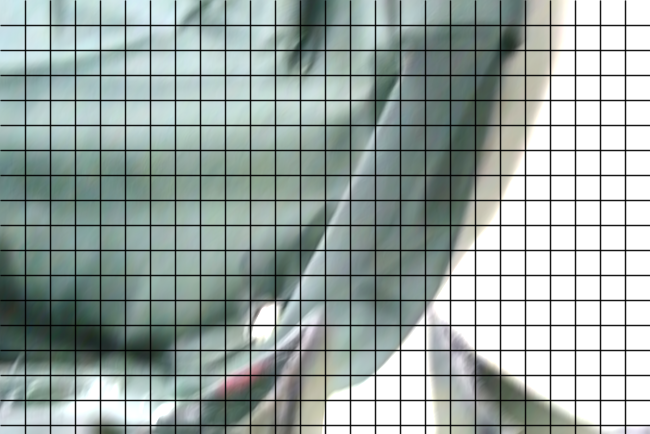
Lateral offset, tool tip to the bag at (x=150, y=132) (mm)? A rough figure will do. Left: 107 millimetres
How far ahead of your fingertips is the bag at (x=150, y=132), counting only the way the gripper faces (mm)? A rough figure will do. Roughly 109 millimetres
